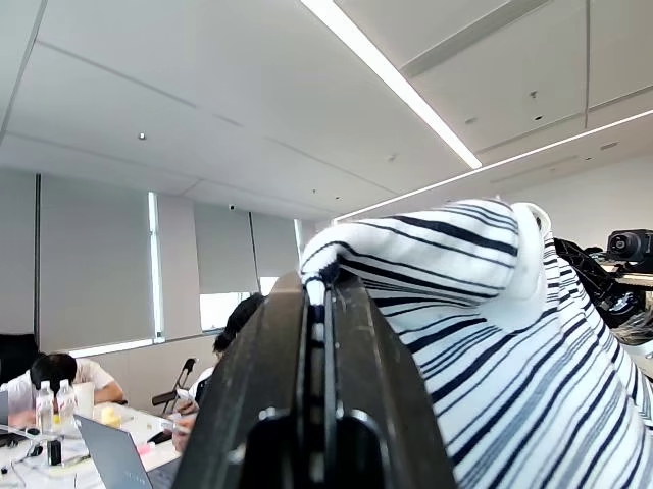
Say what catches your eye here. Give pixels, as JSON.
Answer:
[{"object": "ceiling", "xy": [205, 102]}]

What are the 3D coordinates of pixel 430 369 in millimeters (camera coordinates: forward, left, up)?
(110, -36, -38)

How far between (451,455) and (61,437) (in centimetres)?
155.9

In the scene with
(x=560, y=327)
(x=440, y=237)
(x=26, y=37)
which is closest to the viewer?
(x=440, y=237)

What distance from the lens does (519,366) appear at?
0.395 feet

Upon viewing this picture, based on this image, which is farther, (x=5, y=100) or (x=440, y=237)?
(x=5, y=100)

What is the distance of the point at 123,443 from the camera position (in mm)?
611

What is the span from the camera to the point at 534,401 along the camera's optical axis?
11.7 cm

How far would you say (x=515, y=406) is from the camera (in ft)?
0.371

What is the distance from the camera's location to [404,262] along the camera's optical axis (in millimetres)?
100

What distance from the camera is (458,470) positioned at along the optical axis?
10.3cm

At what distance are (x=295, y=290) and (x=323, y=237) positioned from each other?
0.71 inches

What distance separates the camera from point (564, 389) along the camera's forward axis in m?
0.123

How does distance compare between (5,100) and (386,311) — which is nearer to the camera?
(386,311)

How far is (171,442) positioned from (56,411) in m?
0.622

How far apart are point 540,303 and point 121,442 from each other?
30.67 inches

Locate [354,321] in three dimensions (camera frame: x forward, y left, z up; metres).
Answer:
(0.067, -0.006, -0.013)

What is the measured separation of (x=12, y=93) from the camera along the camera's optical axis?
1845 millimetres
